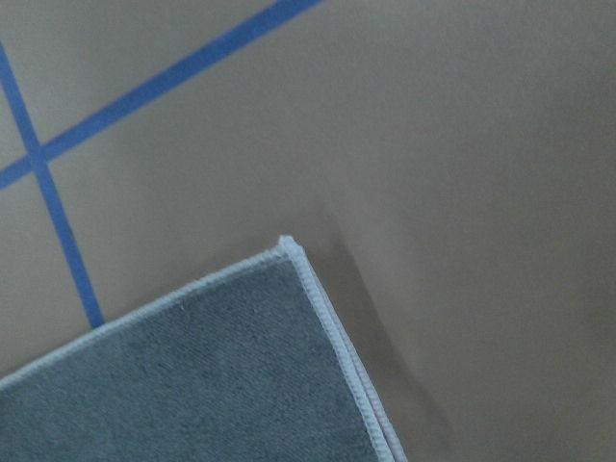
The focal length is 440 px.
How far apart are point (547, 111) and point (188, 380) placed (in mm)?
193

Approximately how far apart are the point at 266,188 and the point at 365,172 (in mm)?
45

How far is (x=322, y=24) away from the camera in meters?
0.186

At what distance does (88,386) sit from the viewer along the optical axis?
233 mm

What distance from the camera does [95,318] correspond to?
23.4 cm

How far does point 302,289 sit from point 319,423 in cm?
5.9

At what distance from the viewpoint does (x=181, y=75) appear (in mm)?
208

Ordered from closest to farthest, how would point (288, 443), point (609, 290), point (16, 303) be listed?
point (609, 290) < point (288, 443) < point (16, 303)

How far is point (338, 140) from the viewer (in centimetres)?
18.7

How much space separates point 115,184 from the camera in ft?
0.734

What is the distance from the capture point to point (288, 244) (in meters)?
0.195

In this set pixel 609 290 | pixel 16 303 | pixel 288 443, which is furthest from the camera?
pixel 16 303

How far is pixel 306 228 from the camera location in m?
0.195

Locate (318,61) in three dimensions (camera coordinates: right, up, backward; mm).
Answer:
(4, 71, -188)

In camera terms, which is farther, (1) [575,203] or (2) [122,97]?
(2) [122,97]

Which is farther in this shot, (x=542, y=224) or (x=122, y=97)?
(x=122, y=97)

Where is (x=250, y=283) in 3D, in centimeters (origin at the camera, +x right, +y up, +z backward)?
(-2.6, -2.4, -19.9)

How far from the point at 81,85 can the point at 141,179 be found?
0.060 m

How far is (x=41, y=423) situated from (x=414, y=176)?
0.787 ft

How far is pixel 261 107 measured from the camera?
0.646ft

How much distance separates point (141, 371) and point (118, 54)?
157 millimetres

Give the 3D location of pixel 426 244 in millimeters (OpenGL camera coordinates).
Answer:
(48, -6, -180)

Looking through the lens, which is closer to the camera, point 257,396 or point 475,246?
point 475,246
